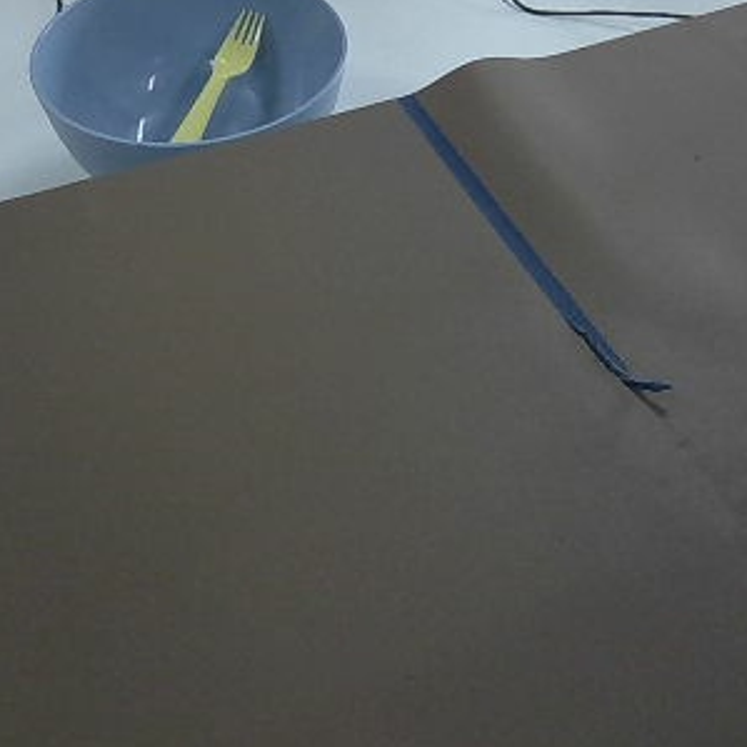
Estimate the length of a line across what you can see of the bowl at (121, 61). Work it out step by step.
True span ≈ 19.3 cm
Edges: (37, 96), (337, 18)
Apparent span = √((337 − 37)² + (96 − 18)²) = 310 px
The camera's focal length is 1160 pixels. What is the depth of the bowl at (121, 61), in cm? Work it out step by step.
Distance from the camera = focal length × true span / apparent span = 1160 × 19.3 / 310 = 72.2 cm
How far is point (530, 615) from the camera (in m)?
0.429
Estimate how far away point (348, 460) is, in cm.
48.1
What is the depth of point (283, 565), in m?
0.447
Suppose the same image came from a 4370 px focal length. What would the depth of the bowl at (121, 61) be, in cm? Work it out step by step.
Distance from the camera = focal length × true span / apparent span = 4370 × 19.3 / 310 = 272.1 cm
